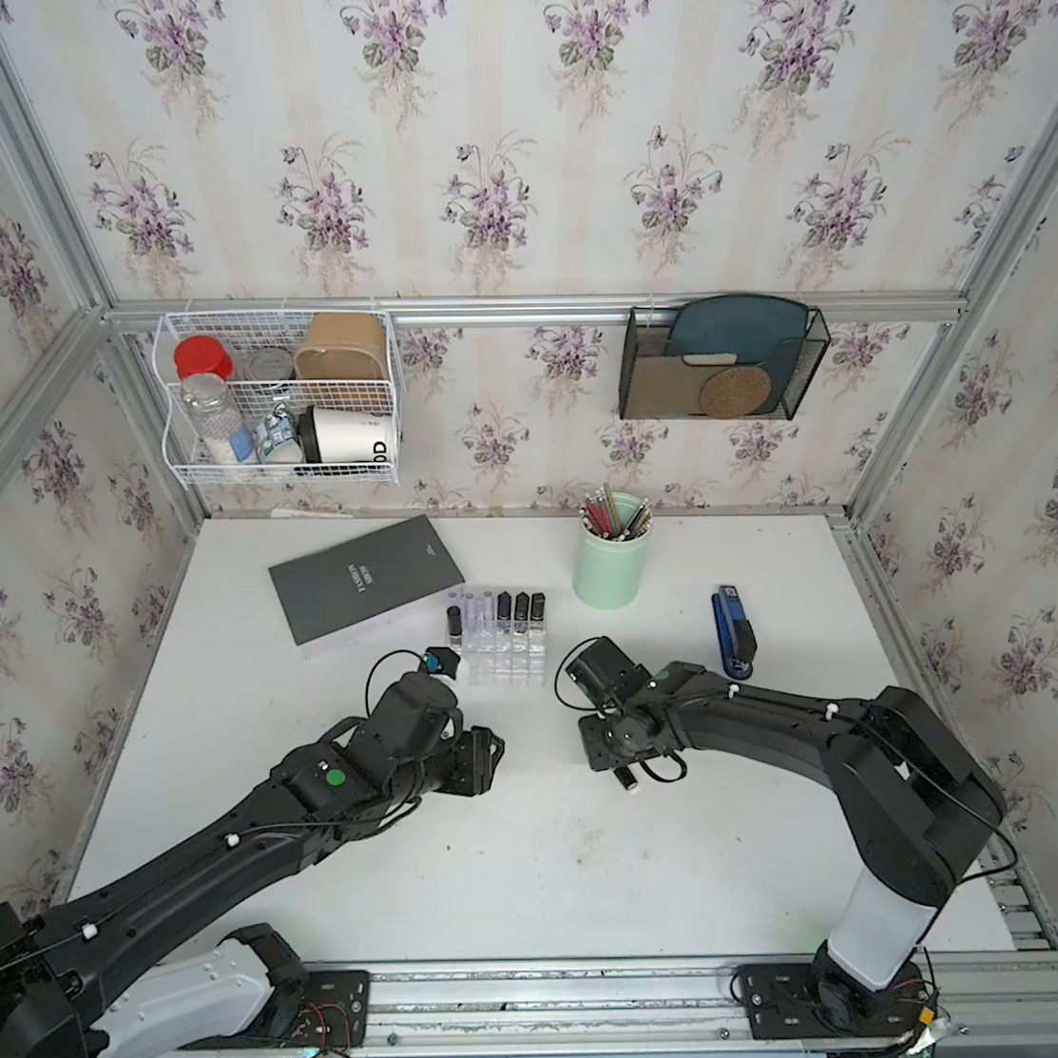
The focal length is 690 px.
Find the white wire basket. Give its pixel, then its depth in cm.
(297, 393), 94.5 cm
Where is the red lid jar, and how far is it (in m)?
(193, 354), 0.930 m
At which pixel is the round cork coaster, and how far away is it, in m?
(727, 394), 0.994 m
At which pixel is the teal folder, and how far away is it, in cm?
(749, 330), 94.4 cm
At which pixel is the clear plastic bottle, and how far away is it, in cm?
(216, 424), 92.9 cm
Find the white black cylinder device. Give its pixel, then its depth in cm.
(326, 434), 94.1 cm
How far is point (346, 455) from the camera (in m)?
0.963
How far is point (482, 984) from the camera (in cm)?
77.6
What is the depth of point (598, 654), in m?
0.750
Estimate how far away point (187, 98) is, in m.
0.789
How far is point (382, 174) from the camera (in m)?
0.858
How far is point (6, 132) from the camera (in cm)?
77.3
